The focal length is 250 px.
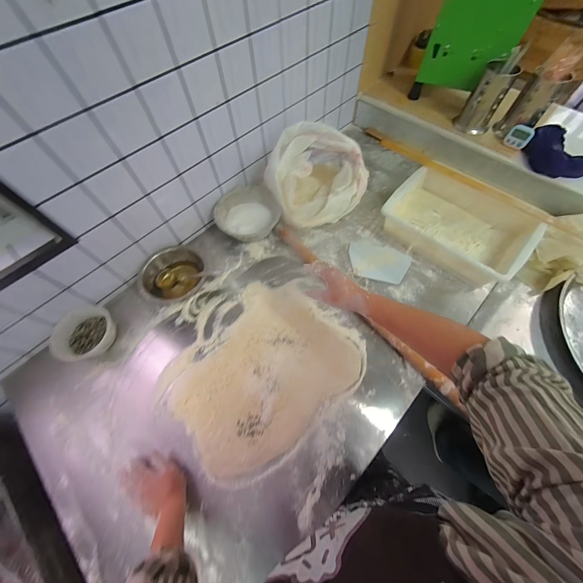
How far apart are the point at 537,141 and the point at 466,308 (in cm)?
60.6

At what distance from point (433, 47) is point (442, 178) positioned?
1.500ft

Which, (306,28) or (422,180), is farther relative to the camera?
(422,180)

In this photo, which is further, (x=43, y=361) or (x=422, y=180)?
(x=422, y=180)

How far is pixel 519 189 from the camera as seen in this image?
831 millimetres

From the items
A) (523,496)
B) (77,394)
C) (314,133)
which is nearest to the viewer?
(523,496)

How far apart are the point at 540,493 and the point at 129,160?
816mm

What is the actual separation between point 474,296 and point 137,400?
3.137 feet

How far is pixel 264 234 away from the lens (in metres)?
0.791

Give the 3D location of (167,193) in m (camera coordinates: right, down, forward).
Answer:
(-0.340, -0.270, 0.683)

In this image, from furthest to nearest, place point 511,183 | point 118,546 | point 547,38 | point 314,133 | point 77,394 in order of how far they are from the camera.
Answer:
point 547,38 > point 511,183 > point 314,133 > point 77,394 > point 118,546

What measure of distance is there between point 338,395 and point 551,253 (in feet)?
2.449

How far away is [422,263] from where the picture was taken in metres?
0.777

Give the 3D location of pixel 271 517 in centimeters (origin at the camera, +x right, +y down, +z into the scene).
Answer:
(-4.1, 46.4, 51.1)

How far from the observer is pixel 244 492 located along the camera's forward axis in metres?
0.529

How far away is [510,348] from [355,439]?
397 mm

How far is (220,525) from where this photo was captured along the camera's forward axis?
1.669 feet

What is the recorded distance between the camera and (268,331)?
0.691 m

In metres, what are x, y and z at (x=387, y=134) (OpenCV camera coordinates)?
(0.397, -0.649, 1.025)

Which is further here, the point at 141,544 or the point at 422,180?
the point at 422,180

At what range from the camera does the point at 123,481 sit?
51.6 centimetres

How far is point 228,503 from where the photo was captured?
52.2 cm

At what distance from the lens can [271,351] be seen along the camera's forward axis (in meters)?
0.664
